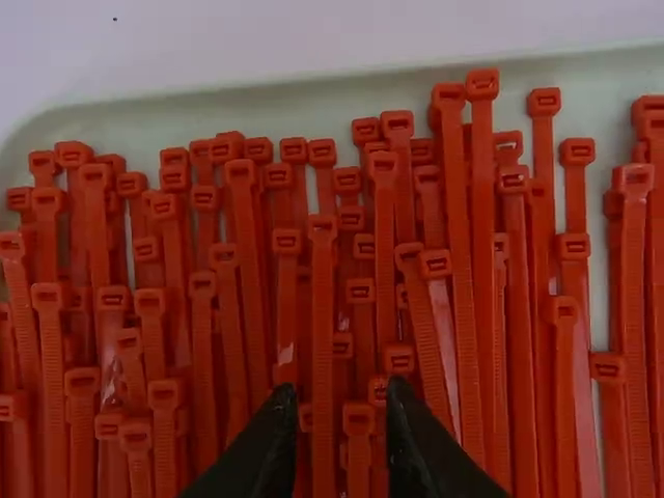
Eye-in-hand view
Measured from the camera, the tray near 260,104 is 5.4 inches away.
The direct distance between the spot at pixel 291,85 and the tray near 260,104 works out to 0.5 inches.
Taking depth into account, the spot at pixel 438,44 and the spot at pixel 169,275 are 4.7 inches apart.
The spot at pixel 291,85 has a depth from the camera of 5.3 inches.
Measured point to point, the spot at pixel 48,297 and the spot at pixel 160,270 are 1.3 inches apart.
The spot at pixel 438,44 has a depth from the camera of 5.5 inches.
